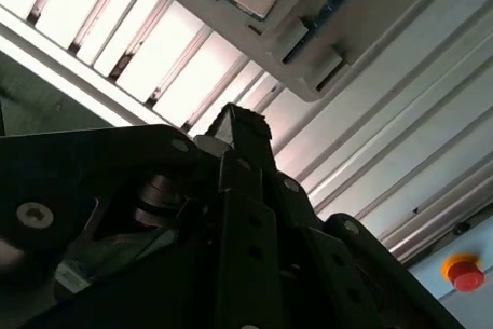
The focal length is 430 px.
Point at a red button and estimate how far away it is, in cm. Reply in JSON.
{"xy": [466, 278], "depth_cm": 40.2}
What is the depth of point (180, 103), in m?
0.39
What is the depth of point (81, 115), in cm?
134.0
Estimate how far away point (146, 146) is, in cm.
10.7
